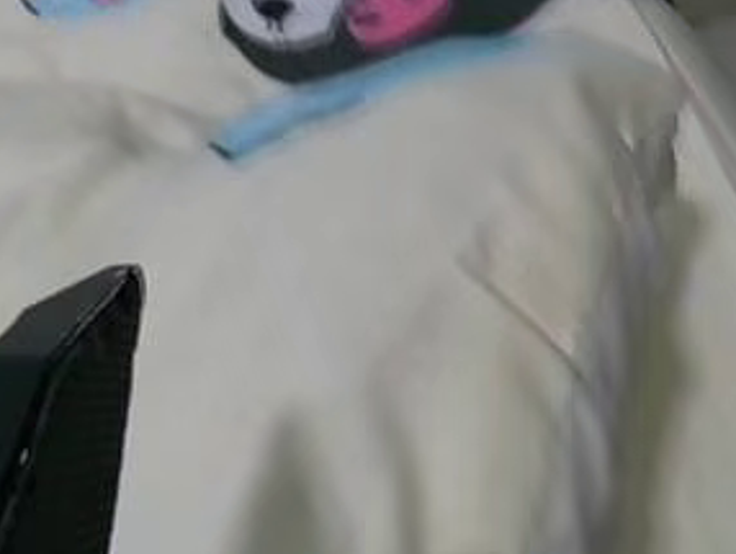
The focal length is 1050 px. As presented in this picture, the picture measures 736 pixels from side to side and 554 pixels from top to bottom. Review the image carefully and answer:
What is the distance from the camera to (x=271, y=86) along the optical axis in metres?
0.360

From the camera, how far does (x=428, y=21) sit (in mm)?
362

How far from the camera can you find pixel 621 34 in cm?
33.4

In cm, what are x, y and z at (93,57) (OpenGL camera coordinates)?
(-10.6, 8.6, -39.9)

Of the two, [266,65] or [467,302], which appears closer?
[467,302]

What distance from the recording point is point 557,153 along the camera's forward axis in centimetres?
18.8

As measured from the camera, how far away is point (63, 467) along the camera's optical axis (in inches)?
3.39

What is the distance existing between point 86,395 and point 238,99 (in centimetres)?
27.7

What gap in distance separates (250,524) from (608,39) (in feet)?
0.771

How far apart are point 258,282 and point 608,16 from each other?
0.208 metres

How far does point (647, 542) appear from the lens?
0.723 feet

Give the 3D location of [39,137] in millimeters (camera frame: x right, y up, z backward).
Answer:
(-87, 37, -274)

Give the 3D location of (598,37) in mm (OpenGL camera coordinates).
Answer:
(75, 79, -336)

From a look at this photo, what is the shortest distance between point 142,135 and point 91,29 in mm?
151

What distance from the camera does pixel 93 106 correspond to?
300 mm

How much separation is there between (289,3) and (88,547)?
32.7 cm

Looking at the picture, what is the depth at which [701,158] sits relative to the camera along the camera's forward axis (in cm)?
29.4

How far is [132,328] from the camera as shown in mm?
114

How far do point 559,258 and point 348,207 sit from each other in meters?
0.038

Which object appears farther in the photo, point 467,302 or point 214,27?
point 214,27

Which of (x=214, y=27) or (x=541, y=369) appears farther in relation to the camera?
(x=214, y=27)
